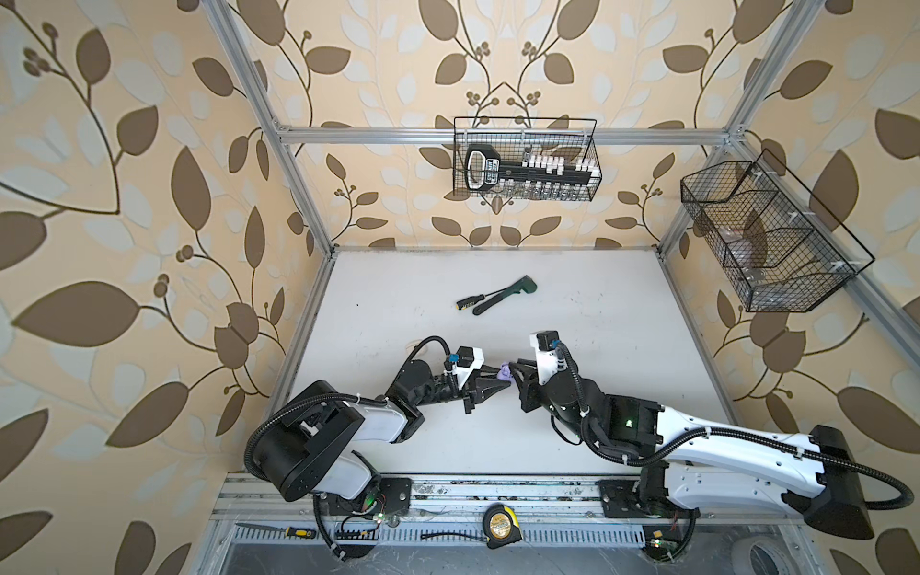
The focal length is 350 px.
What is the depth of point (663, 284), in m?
1.14
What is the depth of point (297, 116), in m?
0.92
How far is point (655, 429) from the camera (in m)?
0.50
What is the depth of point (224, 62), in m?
0.78
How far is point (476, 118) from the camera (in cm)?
91.2
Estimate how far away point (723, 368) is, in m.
0.98
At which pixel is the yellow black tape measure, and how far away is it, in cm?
(501, 525), 69.1 cm
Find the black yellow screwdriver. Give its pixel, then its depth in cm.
(464, 304), 105.8 cm
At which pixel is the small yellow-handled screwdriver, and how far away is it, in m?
(306, 533), 0.700 m
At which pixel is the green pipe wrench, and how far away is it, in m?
(525, 284), 1.109 m
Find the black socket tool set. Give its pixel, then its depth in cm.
(485, 169), 84.8 cm
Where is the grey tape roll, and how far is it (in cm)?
(749, 558), 65.4 cm
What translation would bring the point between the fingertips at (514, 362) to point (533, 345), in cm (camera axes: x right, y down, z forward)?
2.4, -5.0, -8.6
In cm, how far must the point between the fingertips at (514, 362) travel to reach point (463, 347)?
12.0
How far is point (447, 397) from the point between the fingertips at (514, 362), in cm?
15.1
